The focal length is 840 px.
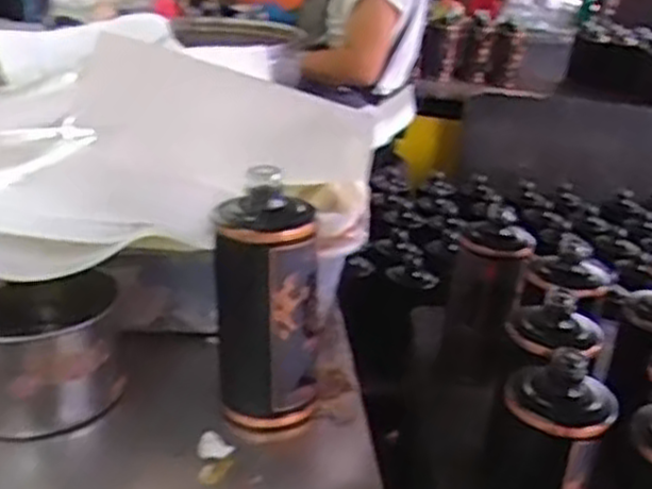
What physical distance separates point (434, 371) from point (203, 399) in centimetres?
32.6

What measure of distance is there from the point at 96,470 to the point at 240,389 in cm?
12.9

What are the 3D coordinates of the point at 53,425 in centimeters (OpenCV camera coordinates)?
(-20.7, 13.8, 64.6)

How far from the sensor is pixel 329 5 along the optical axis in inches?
80.30

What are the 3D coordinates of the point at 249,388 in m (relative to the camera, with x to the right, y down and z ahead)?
(-0.059, 0.111, 0.646)

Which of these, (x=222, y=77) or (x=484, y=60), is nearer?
(x=222, y=77)

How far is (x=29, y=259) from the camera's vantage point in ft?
2.143

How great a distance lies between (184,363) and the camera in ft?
2.358

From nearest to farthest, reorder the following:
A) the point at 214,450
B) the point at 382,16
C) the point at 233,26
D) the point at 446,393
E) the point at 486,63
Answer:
the point at 214,450
the point at 446,393
the point at 233,26
the point at 382,16
the point at 486,63

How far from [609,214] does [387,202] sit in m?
0.447

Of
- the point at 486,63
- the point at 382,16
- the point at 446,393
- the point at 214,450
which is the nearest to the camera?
the point at 214,450

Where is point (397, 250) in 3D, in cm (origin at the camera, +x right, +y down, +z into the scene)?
(11.7, 1.0, 137.2)

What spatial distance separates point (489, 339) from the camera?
843 mm

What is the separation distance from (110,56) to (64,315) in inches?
13.00

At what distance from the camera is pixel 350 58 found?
6.231 feet

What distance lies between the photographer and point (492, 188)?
168.9 cm

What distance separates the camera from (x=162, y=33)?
106.5 centimetres

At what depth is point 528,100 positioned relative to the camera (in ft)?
7.475

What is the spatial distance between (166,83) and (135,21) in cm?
18.6

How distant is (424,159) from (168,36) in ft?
4.437

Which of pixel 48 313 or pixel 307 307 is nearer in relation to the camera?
pixel 307 307

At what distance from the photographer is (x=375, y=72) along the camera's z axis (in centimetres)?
189.0

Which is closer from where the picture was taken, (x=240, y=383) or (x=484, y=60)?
(x=240, y=383)
